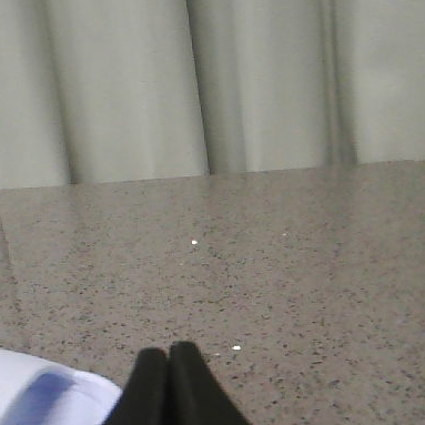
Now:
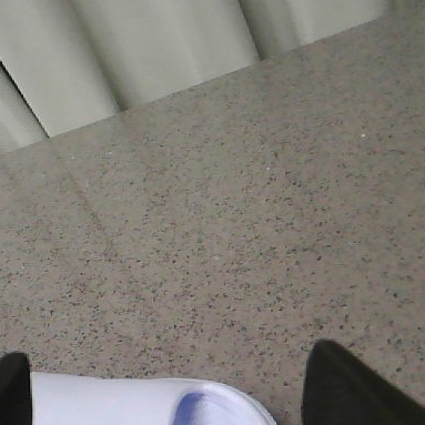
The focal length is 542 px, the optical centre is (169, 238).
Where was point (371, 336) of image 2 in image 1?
[253, 375]
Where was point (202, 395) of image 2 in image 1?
[71, 384]
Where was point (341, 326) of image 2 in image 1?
[227, 364]
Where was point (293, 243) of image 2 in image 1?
[200, 296]
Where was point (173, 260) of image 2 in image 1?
[81, 292]
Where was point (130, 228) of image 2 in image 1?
[47, 263]
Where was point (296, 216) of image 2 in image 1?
[209, 279]
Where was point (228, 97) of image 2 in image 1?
[173, 191]
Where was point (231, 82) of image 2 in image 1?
[179, 183]
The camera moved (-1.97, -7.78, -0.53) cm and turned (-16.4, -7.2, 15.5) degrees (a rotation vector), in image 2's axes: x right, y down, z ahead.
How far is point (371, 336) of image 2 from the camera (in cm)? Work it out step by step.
Same point in image 1: (253, 375)
Lens distortion: small
Without the rotation = (253, 375) rotated by (16.4, 7.2, -15.5) degrees = (334, 184)
Parallax in y = 184 - 336 = -152 px
Pixels from centre = 184 - 238 = -54 px
Depth = (focal length × move down - pixels from centre × move ahead) / parallax = (542 × (-7.78) - (-54) × (-0.53)) / (-152) = (-4216.76 - 28.62) / (-152) = -4245.38 / (-152) = 27.9 cm
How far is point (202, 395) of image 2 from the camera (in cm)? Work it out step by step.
Same point in image 1: (71, 384)
Lens distortion: small
Without the rotation = (71, 384) rotated by (16.4, 7.2, -15.5) degrees = (162, 237)
Parallax in y = 237 - 395 = -158 px
Pixels from centre = 237 - 238 = -1 px
Depth = (focal length × move down - pixels from centre × move ahead) / parallax = (542 × (-7.78) - (-1) × (-0.53)) / (-158) = (-4216.76 - 0.53) / (-158) = -4217.29 / (-158) = 26.7 cm
